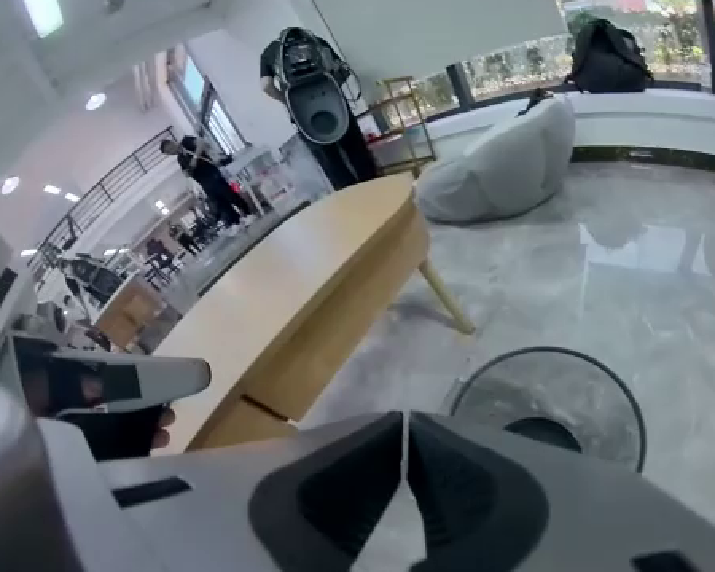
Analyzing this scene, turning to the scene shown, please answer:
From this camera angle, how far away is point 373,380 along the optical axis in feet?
2.201

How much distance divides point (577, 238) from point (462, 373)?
62.5cm

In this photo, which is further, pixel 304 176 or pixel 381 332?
pixel 304 176

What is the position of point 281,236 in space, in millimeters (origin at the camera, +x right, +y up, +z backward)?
(-191, 122, -592)

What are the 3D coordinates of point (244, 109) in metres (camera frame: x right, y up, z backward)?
(-1.606, 2.345, -2.766)

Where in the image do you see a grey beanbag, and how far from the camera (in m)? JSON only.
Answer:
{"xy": [504, 161], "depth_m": 0.648}

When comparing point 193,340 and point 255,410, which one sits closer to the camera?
point 255,410

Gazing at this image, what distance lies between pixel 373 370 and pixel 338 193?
52.0cm

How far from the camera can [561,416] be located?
33.1 centimetres

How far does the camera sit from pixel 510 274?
659mm

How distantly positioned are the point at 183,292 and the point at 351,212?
2666 mm

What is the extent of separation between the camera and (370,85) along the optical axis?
171.5 centimetres

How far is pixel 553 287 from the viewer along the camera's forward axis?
539 millimetres

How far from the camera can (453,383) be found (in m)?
0.529

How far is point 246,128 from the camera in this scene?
10.122 ft

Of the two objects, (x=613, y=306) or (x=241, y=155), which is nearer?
(x=613, y=306)

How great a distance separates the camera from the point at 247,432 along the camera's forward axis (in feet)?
0.815

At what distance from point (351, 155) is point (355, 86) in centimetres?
83.3
